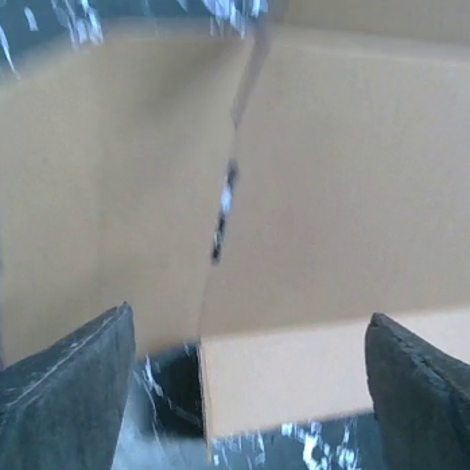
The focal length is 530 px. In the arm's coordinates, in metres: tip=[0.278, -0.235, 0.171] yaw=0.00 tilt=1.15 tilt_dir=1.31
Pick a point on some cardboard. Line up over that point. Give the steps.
Cardboard: at (453, 123)
Spot straight below the gripper: (99, 343)
Gap right in the image ~ 0.135 m
Gap up in the image ~ 0.108 m
Image right, in the arm's axes = (cos(yaw), sin(yaw)) = (cos(0.00), sin(0.00)) = (1.000, 0.000)
Image up, in the arm's axes = (-sin(yaw), cos(yaw)) = (0.000, 1.000)
Move = gap right * image right + gap up * image up = 0.135 * (1.000, 0.000) + 0.108 * (0.000, 1.000) = (0.135, 0.108) m
Target = tip + move = (0.278, -0.235) + (0.135, 0.108) = (0.413, -0.127) m
Distance to move = sqrt(0.135**2 + 0.108**2) = 0.173 m
Already lined up (within 0.02 m)? 0.173 >= 0.02, so no
